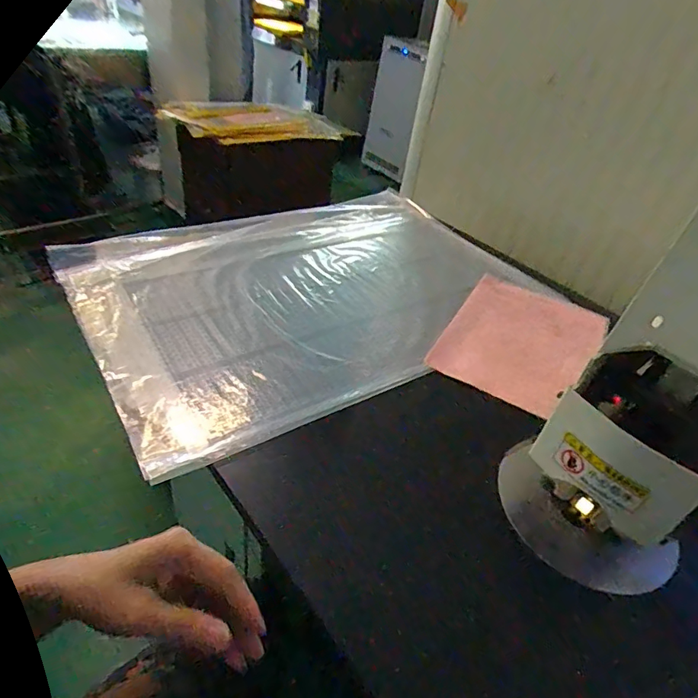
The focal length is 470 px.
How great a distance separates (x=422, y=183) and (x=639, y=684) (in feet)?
3.613

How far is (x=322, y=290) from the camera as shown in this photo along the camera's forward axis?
784 mm

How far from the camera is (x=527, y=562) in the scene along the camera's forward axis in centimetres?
45.5

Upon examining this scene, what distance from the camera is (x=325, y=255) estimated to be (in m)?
0.864

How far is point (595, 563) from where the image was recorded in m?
0.449

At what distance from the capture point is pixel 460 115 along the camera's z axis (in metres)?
1.123

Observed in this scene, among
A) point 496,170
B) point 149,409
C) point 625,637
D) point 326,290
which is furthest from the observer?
point 496,170

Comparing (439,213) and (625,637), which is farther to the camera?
(439,213)

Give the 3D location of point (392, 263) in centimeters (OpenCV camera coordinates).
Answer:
(8.3, -16.2, 89.7)

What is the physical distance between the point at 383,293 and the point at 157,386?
0.405 m

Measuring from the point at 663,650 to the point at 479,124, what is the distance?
1073 millimetres

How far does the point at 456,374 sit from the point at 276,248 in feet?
1.412

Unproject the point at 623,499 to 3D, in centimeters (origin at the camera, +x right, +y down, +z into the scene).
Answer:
(22.8, 12.5, 39.2)

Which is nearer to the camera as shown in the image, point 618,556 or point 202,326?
point 618,556

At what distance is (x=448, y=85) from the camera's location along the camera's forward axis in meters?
1.088

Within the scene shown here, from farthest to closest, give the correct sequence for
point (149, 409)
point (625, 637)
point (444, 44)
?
point (444, 44)
point (149, 409)
point (625, 637)

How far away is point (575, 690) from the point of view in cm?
38.1

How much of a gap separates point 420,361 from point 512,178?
0.700 m

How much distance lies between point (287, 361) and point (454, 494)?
26.7 cm

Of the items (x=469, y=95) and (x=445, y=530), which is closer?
(x=445, y=530)

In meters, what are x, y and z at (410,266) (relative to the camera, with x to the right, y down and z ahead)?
(0.116, -0.155, 0.893)

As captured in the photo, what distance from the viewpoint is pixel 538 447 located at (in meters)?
0.443

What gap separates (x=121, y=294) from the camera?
71.1 centimetres
